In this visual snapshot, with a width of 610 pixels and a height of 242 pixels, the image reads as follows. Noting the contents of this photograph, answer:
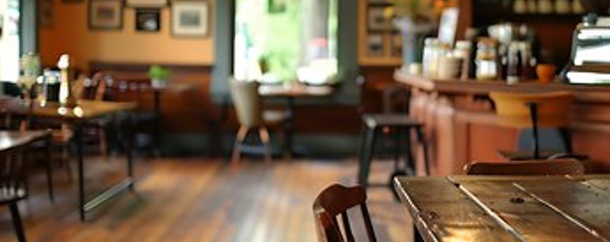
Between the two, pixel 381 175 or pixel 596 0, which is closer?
pixel 596 0

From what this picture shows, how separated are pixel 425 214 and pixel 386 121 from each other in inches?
197

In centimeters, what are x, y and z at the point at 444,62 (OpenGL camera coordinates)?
(95, 39, -667)

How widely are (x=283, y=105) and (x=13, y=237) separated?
5179 millimetres

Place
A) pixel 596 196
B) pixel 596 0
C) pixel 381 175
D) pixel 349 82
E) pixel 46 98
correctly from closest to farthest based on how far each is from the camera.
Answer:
pixel 596 196 → pixel 596 0 → pixel 46 98 → pixel 381 175 → pixel 349 82

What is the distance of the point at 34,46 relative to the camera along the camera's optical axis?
10.2 metres

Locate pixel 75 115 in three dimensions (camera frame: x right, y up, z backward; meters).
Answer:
(-1.46, 0.04, -6.38)

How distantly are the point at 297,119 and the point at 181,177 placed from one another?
223 centimetres

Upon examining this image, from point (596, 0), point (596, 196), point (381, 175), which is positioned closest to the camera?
point (596, 196)

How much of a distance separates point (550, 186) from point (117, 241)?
11.9 ft

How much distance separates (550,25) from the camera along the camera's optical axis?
10.2 m

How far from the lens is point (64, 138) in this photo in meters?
7.88

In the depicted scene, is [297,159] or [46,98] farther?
[297,159]

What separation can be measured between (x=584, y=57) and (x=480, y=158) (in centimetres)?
100

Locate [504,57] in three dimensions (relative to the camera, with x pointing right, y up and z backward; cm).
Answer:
(128, 41, -630)

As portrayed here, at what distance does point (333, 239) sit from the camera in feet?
6.76

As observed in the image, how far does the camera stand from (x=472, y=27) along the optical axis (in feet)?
33.1

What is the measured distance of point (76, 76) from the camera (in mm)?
10449

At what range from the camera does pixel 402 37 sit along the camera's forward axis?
10.7 meters

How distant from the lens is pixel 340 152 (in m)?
10.9

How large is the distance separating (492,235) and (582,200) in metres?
0.62

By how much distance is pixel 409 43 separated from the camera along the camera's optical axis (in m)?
8.48
